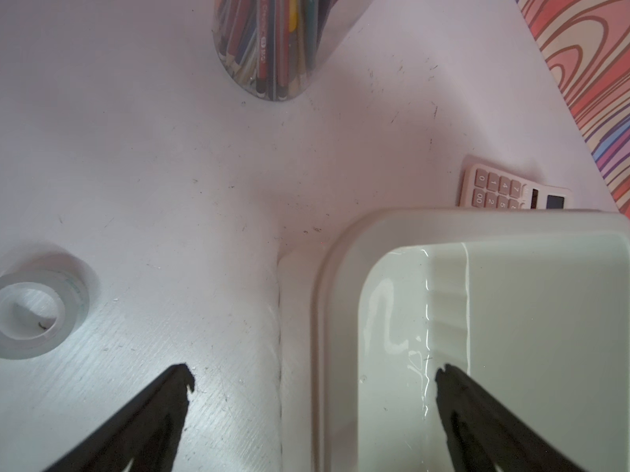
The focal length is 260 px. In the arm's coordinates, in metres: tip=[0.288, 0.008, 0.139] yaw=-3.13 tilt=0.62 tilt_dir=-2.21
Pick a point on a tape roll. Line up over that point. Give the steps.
Tape roll: pixel (26, 315)
Going straight down, the gripper lands at: (247, 300)
Offset right in the picture ≈ -0.133 m
Offset up in the picture ≈ 0.004 m
Picture right, in the arm's axes = (cos(yaw), sin(yaw)) = (cos(-3.13), sin(-3.13)) = (-1.000, -0.012)
Picture up, in the arm's axes = (-sin(yaw), cos(yaw)) = (0.012, -1.000)
Move = offset right × picture right + offset up × picture up = -0.133 × (-1.000, -0.012) + 0.004 × (0.012, -1.000) = (0.133, -0.002) m
Goal = tip + move = (0.288, 0.008) + (0.133, -0.002) = (0.421, 0.006) m
Distance to move = √(0.133² + (-0.002)²) = 0.133 m
Lined up before the move (within 0.02 m)? 0.133 ≥ 0.02, so no
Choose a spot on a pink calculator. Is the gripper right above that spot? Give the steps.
Pink calculator: pixel (505, 191)
Going straight down, the gripper lands at: (247, 300)
Offset right in the picture ≈ 0.294 m
Offset up in the picture ≈ 0.097 m
Picture right, in the arm's axes = (cos(yaw), sin(yaw)) = (cos(-3.13), sin(-3.13)) = (-1.000, -0.012)
Picture up, in the arm's axes = (-sin(yaw), cos(yaw)) = (0.012, -1.000)
Move = offset right × picture right + offset up × picture up = 0.294 × (-1.000, -0.012) + 0.097 × (0.012, -1.000) = (-0.293, -0.101) m
Goal = tip + move = (0.288, 0.008) + (-0.293, -0.101) = (-0.005, -0.093) m
Distance to move = √((-0.293)² + (-0.101)²) = 0.310 m
Lined up (within 0.02 m)? 0.310 ≥ 0.02, so no
